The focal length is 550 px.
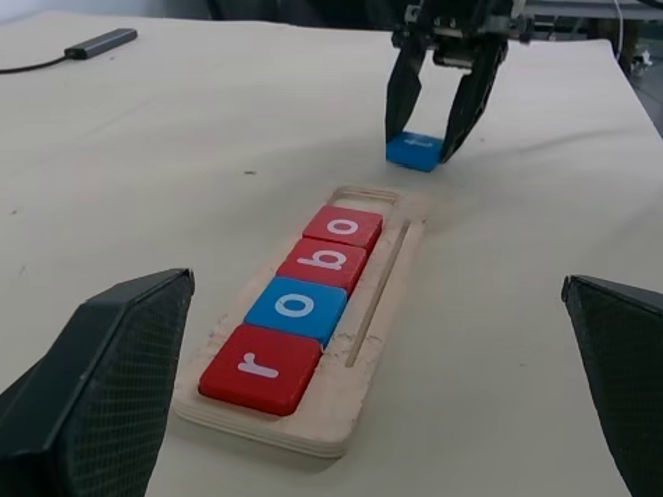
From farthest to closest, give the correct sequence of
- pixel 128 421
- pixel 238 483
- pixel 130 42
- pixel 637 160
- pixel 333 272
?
pixel 130 42
pixel 637 160
pixel 333 272
pixel 238 483
pixel 128 421

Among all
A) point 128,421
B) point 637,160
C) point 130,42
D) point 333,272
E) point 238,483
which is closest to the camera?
point 128,421

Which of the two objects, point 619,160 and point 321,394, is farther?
point 619,160

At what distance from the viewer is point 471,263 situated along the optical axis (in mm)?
281

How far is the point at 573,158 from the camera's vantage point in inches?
15.52

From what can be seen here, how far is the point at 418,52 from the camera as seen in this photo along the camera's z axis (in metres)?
0.35

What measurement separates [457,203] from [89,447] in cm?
29.6

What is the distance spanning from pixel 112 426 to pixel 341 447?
12.4cm

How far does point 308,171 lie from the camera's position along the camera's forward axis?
14.53 inches

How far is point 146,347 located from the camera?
8.1cm

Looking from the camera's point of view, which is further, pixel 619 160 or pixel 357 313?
pixel 619 160

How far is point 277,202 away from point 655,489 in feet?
0.91

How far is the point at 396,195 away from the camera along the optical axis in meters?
0.32

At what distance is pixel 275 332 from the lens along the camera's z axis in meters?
0.21

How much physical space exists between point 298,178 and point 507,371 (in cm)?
19.6

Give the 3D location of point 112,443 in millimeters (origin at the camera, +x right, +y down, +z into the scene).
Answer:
(-27, 24, 68)

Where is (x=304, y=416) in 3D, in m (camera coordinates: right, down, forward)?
(-0.009, 0.057, 0.185)

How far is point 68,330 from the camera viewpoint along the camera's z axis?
70mm

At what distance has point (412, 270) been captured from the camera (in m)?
0.28

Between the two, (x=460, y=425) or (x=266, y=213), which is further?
(x=266, y=213)

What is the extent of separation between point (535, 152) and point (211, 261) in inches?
10.14

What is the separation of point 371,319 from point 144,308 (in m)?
0.16

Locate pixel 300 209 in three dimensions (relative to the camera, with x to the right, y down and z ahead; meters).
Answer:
(-0.018, -0.023, 0.325)
